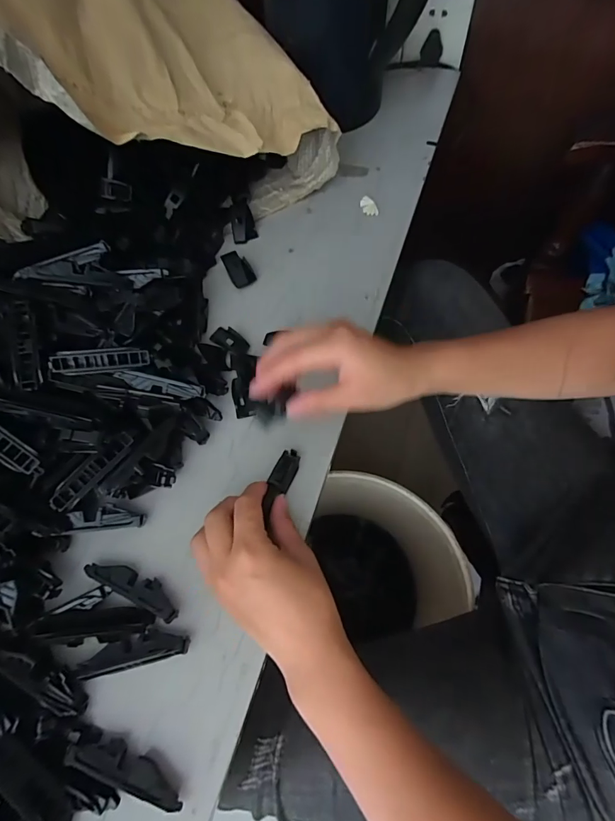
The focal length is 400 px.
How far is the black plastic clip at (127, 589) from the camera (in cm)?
30.9
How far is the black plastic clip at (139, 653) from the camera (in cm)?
29.3
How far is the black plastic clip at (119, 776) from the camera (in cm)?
26.5
